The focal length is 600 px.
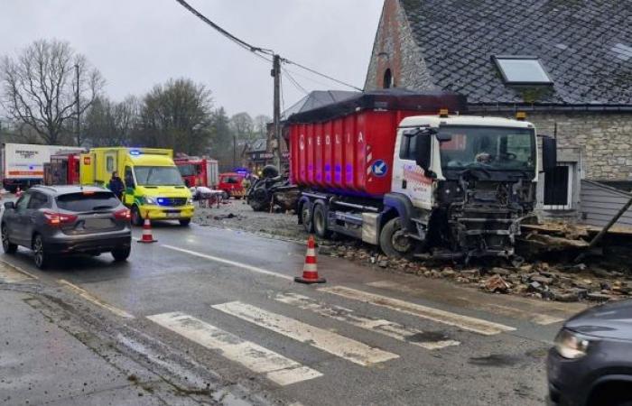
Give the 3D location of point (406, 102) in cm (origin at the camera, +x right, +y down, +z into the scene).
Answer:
(194, -216, 1294)

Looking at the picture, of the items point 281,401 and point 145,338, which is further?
point 145,338

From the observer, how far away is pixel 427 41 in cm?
2108

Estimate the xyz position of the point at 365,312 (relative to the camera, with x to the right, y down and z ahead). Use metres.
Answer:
(0.65, 1.44, 7.95)

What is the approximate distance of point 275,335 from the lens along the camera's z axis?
6840 millimetres

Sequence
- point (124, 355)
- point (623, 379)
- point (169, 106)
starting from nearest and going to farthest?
point (623, 379) < point (124, 355) < point (169, 106)

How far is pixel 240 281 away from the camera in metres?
10.2

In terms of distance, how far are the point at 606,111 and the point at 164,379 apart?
56.2ft

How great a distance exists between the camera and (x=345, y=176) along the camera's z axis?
47.2ft

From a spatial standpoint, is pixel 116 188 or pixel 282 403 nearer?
pixel 282 403

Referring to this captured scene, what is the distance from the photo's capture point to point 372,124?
13.0 m

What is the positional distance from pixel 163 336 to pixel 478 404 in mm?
3640

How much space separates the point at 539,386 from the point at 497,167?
6.39 meters

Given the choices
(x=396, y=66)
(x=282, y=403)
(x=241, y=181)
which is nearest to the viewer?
(x=282, y=403)

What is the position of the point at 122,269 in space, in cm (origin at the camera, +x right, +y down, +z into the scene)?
(-371, 127, 1157)

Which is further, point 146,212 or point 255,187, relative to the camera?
point 255,187

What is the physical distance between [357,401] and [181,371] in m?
1.79

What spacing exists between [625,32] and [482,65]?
19.6ft

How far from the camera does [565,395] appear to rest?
358 cm

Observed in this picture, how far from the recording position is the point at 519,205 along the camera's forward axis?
11.0m

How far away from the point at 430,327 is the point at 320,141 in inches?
376

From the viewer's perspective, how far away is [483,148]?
36.4 feet

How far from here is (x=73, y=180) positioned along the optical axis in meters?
30.9
